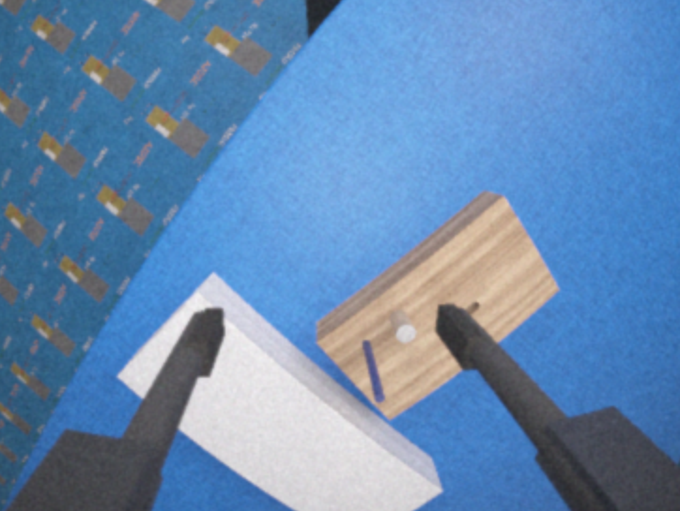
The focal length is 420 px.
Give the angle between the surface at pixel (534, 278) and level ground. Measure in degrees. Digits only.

0

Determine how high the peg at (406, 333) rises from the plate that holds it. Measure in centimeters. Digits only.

2.3

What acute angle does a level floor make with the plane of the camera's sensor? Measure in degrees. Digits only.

15

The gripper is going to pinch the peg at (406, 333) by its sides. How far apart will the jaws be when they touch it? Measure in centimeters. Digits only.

1.1

